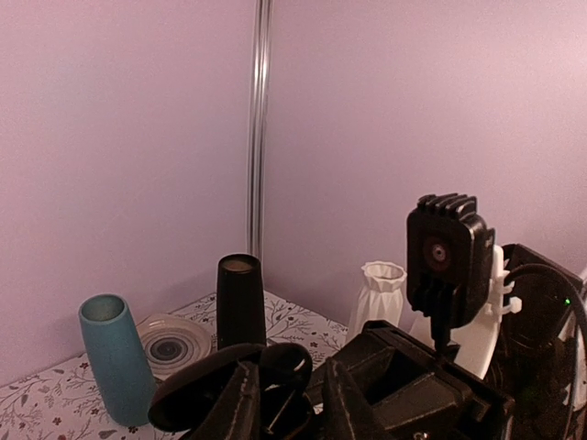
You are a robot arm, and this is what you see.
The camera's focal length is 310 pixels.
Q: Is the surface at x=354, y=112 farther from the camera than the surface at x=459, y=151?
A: Yes
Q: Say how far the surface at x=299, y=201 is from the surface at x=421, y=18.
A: About 509 mm
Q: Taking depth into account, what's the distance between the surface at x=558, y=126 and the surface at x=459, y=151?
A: About 204 mm
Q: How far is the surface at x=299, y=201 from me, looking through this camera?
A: About 776 mm
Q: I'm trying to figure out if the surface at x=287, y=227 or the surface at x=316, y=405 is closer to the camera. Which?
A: The surface at x=316, y=405
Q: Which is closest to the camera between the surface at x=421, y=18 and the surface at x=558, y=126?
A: The surface at x=558, y=126
